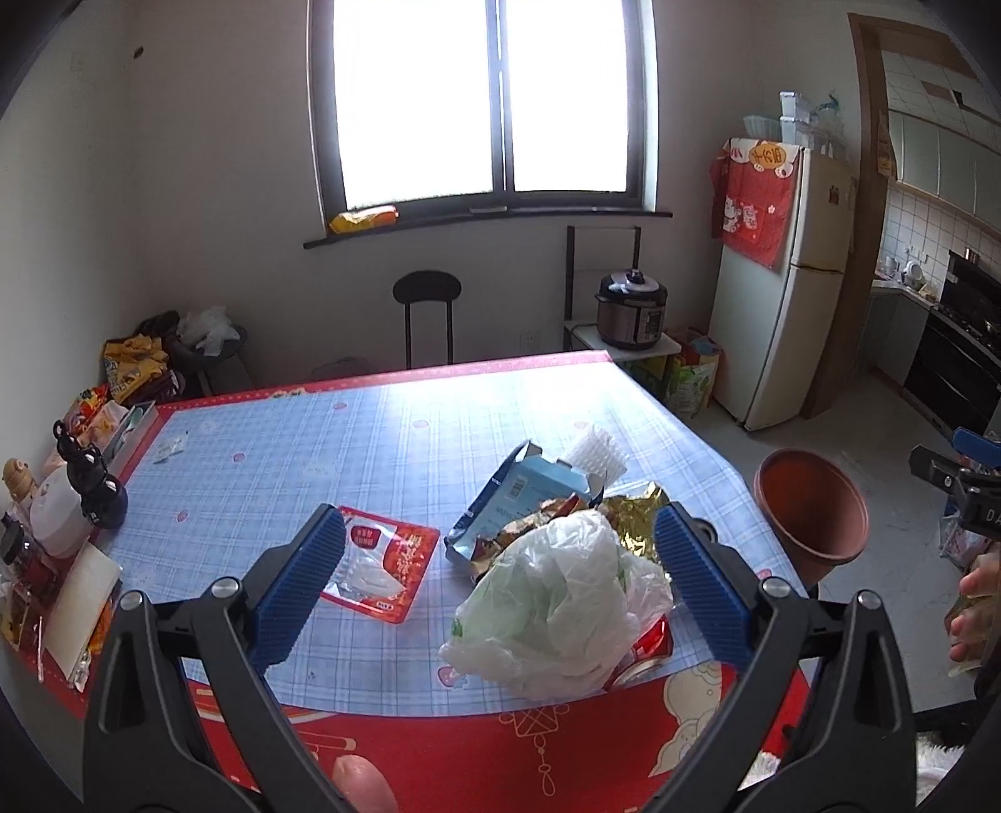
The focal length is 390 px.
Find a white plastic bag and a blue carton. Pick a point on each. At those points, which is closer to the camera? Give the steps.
White plastic bag: pixel (564, 602), depth ~ 24.1 cm
Blue carton: pixel (526, 478), depth ~ 44.4 cm
Comparison: 24.1 < 44.4
Closer: white plastic bag
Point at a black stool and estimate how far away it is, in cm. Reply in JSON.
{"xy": [422, 286], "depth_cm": 126.9}
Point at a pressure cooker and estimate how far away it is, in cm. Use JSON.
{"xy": [630, 300], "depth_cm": 130.5}
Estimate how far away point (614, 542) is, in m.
0.259
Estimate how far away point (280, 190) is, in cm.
106.6
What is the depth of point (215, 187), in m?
0.959
